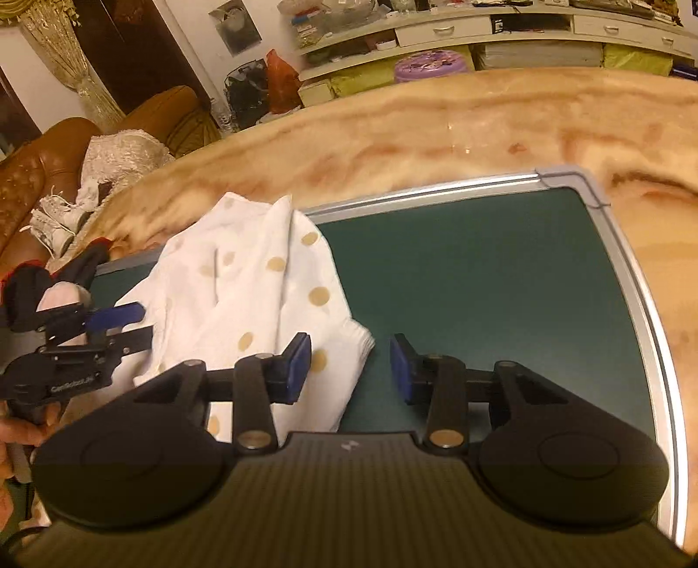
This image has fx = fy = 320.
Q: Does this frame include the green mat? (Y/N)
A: Y
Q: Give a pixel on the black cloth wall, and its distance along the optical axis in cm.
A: I don't see a black cloth wall.
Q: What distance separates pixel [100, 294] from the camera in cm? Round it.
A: 32 cm
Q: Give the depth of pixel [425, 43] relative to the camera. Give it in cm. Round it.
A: 124 cm
